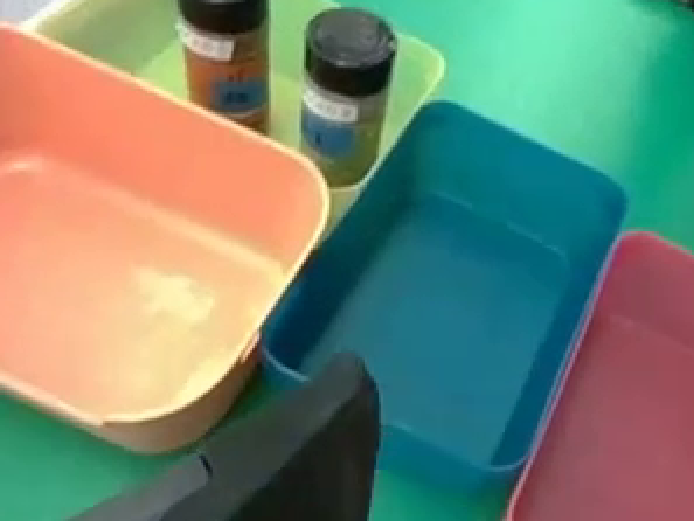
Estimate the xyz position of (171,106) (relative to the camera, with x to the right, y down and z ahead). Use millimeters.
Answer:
(-80, -74, 386)

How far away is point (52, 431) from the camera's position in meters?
0.37

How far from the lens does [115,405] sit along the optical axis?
0.38 meters

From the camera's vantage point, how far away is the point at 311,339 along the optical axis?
0.40 meters

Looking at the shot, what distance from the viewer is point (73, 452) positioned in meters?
0.37

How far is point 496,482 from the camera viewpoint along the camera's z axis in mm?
320

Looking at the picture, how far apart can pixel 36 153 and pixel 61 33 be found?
66 mm

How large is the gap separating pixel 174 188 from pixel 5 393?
0.411ft

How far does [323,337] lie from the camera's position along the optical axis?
404 millimetres

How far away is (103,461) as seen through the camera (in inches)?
14.44

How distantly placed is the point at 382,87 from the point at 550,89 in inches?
7.68

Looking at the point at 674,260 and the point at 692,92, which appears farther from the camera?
the point at 692,92

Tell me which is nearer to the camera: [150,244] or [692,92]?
[150,244]

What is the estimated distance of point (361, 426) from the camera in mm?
95

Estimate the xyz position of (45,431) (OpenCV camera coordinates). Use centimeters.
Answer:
(-13.1, 7.6, 37.3)

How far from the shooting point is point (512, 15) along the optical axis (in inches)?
22.74

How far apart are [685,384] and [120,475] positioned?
29.2 centimetres

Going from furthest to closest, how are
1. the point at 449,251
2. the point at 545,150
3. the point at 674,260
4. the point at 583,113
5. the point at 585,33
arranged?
the point at 585,33 → the point at 583,113 → the point at 449,251 → the point at 545,150 → the point at 674,260

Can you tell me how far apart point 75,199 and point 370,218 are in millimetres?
156

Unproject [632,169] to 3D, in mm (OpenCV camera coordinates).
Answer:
(197, -64, 498)

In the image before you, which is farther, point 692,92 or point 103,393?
point 692,92

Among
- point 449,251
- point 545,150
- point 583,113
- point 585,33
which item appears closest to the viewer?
point 545,150

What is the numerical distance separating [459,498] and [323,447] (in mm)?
301
